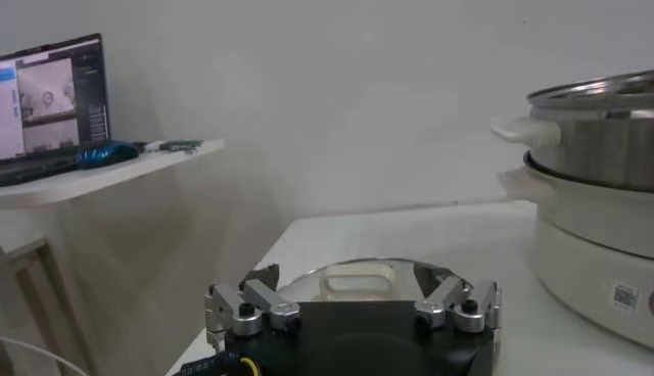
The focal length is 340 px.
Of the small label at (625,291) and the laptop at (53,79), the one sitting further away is the laptop.
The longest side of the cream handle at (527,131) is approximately 67 mm.
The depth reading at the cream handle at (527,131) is 319 mm.
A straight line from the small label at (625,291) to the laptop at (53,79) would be 1002 mm long.
